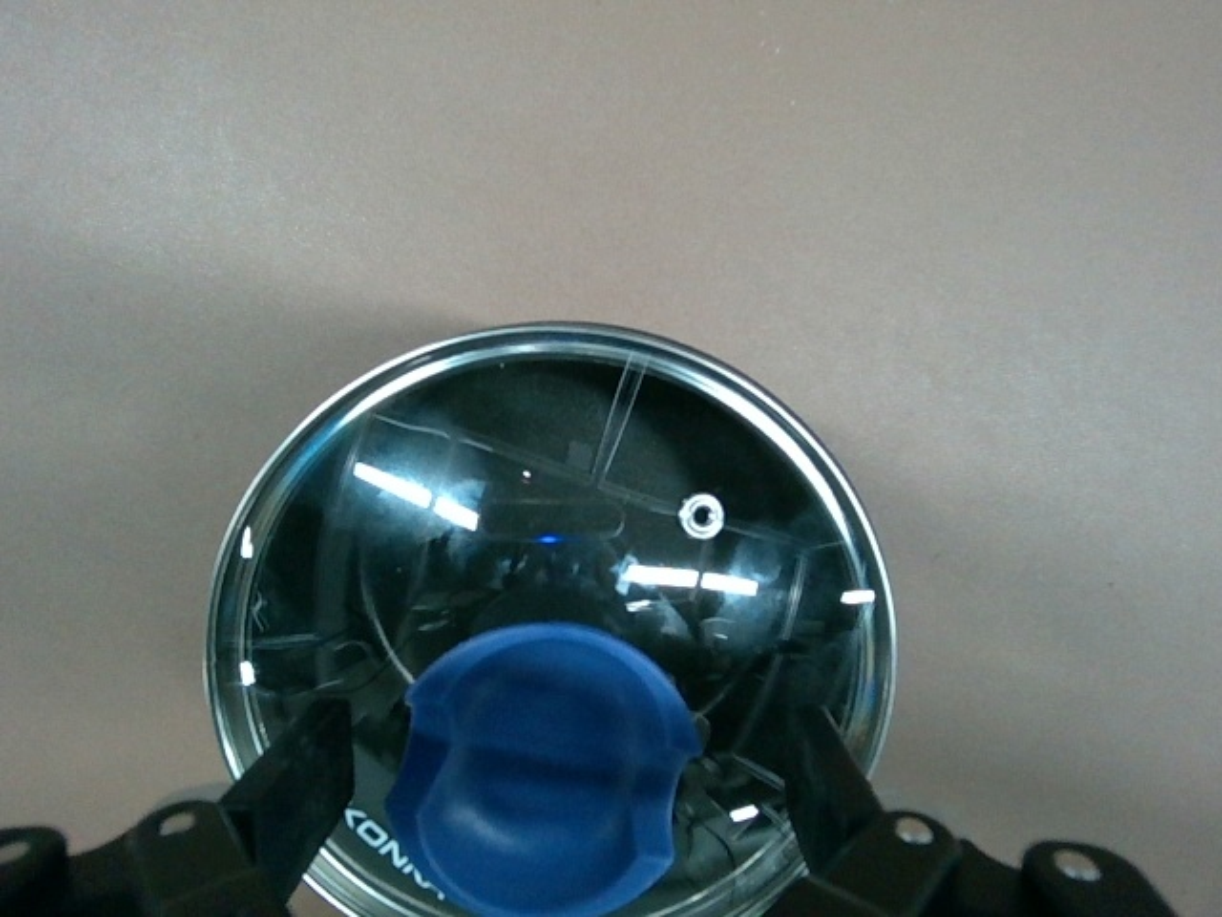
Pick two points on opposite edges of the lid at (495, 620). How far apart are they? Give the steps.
Physical span: about 16.8 cm
Edges: (210, 620), (890, 620)
Span in the image = 890 - 210 = 680 px
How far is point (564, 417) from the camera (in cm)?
20.8
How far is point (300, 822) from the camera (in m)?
0.13
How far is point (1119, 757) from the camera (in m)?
0.29
